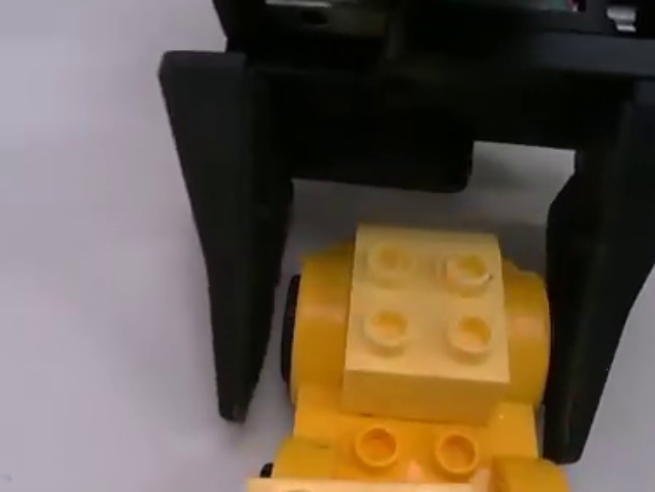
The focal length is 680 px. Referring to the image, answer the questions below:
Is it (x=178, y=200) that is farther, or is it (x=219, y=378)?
(x=178, y=200)

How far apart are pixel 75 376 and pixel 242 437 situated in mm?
46

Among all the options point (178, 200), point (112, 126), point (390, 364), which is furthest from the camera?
point (112, 126)

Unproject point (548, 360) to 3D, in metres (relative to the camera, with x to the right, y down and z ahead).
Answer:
(0.048, 0.025, 0.144)

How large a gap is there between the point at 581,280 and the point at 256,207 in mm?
70

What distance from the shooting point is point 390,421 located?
13.8cm

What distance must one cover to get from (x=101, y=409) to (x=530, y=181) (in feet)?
0.478

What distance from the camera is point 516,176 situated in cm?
22.0

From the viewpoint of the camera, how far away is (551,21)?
0.139 meters

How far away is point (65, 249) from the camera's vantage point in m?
0.196

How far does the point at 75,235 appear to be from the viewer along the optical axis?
7.87 inches

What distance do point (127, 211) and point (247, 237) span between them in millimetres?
76

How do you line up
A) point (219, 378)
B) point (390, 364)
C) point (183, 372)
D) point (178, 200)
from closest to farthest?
point (390, 364) < point (219, 378) < point (183, 372) < point (178, 200)

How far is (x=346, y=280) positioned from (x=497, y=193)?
0.087 m

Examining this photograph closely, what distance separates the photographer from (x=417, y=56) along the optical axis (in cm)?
13.8

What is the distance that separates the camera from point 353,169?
0.614 ft

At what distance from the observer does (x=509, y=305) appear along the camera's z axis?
0.476ft

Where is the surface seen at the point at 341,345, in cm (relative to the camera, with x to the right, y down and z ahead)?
(0.3, 2.1, 14.2)

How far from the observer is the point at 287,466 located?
4.93 inches

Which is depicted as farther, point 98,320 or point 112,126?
point 112,126

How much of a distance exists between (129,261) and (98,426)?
0.051 meters

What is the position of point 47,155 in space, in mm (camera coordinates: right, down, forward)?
(-90, -29, 222)

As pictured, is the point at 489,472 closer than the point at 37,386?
Yes
